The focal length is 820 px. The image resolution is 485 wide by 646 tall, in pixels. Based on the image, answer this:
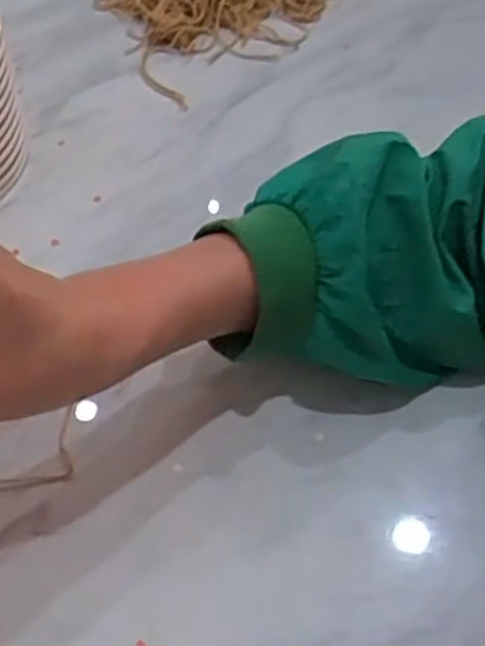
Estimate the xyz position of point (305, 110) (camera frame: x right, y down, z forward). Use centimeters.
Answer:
(4.4, -15.0, 57.5)

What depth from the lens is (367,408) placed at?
42.4cm

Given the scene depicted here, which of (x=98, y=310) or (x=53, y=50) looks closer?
(x=98, y=310)

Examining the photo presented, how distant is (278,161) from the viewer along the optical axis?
54.5 centimetres

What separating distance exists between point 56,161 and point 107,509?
0.840 feet

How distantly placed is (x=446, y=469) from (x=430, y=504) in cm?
2.0

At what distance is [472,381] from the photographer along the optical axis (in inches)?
17.03

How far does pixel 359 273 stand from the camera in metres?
0.357

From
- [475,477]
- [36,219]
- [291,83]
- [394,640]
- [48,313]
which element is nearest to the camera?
[48,313]

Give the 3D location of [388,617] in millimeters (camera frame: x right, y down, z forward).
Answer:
(60, 123, 361)

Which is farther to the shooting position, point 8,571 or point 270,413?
point 270,413

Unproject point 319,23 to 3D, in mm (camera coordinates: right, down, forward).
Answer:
(59, -231, 629)

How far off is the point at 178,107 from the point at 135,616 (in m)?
0.349

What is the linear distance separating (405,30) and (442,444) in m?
0.354

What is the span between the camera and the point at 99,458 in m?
0.403

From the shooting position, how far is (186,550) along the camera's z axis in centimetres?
37.8

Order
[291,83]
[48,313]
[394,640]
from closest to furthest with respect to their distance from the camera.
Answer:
[48,313] → [394,640] → [291,83]

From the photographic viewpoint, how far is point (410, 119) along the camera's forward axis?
58.1cm

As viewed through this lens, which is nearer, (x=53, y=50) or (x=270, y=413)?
(x=270, y=413)

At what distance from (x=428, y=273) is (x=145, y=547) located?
18.1cm

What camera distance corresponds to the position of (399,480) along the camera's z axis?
400 mm

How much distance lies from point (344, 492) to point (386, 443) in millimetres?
34

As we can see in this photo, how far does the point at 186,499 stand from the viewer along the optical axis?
15.43 inches
